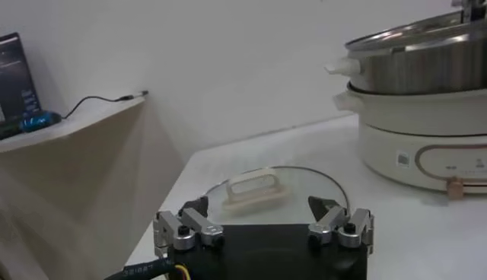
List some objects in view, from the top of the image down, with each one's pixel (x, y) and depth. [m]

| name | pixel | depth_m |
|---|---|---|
| glass pot lid | [444, 30] | 0.273 |
| stainless steel steamer pot | [444, 53] | 0.278 |
| white electric cooker | [418, 90] | 0.310 |
| glass pot lid | [275, 195] | 0.410 |

